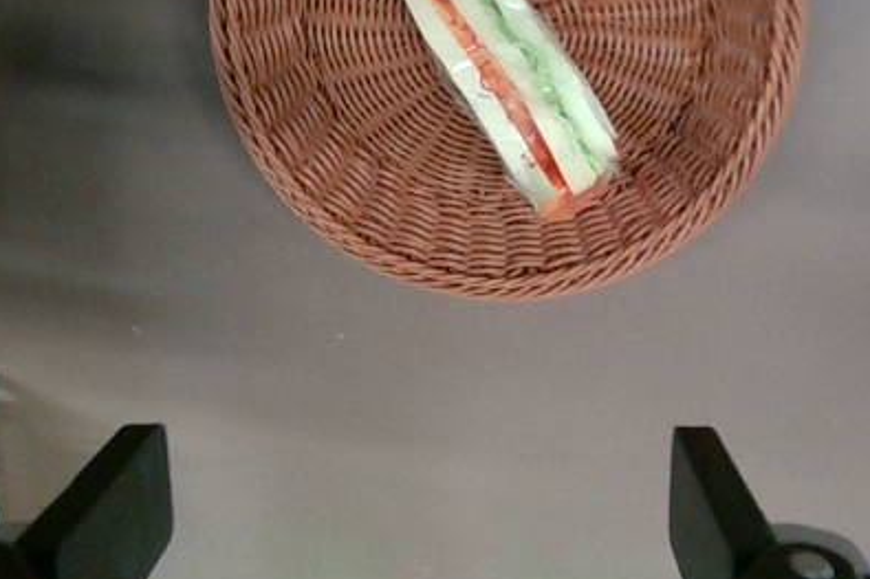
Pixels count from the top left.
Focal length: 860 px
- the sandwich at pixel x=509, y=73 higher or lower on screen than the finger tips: Higher.
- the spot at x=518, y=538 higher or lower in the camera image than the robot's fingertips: Lower.
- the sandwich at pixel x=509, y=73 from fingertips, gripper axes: 2 cm right; 6 cm up; 25 cm forward.
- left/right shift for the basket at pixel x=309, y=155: 9 cm left.
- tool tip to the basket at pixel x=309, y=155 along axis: 32 cm.
